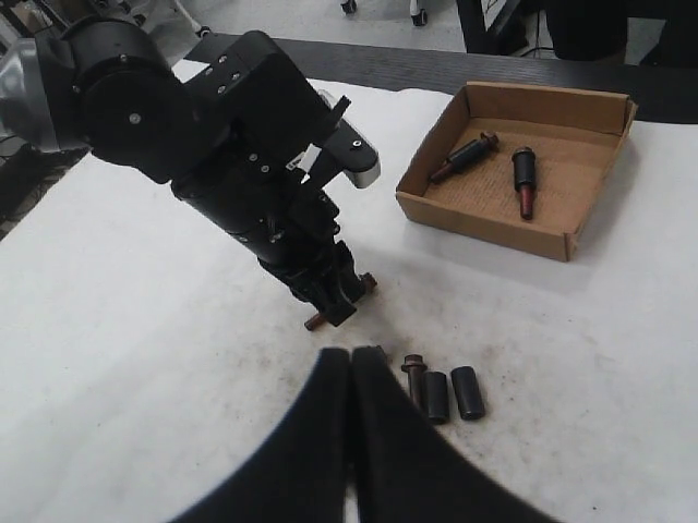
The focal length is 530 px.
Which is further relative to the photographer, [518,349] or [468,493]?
[518,349]

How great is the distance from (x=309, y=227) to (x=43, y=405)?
36.3cm

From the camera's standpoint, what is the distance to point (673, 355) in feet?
1.188

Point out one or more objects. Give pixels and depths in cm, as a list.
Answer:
- sleeves (436,396): 38.6 cm
- cardboard box (480,217): 43.6 cm

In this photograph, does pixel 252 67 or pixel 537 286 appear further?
pixel 537 286

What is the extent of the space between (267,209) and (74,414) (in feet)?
1.062

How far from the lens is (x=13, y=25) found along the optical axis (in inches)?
69.28

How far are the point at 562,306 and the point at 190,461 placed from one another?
0.321 meters

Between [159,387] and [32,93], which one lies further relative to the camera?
[159,387]

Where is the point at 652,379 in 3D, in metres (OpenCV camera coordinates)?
(0.201, 0.095, 0.358)

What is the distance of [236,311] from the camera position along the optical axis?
0.517 meters

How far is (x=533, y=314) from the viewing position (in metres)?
0.413

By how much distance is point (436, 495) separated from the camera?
0.212 feet

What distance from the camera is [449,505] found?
63mm

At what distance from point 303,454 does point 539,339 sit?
360 millimetres

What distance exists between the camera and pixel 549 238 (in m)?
0.410

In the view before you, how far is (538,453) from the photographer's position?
356 mm

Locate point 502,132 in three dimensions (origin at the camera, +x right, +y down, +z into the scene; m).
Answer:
(0.152, -0.104, 0.533)
